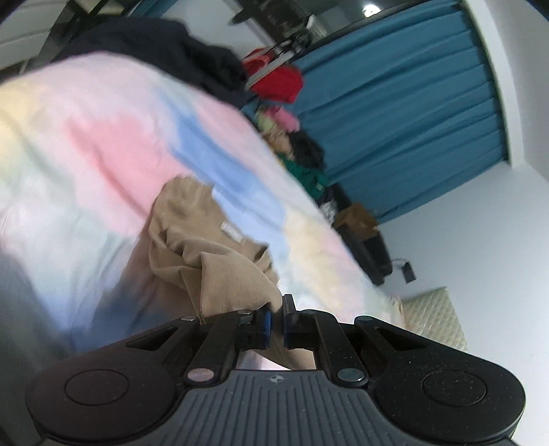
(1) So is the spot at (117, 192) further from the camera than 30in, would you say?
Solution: No.
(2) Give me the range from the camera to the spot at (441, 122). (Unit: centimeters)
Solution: Maybe 163.3cm.
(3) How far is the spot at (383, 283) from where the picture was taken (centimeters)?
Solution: Around 191.1cm.
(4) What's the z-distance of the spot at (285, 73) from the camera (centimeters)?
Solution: It's roughly 132.3cm from the lens.
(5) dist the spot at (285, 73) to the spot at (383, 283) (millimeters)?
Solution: ~1699mm
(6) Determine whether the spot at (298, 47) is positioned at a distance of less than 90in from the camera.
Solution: Yes.
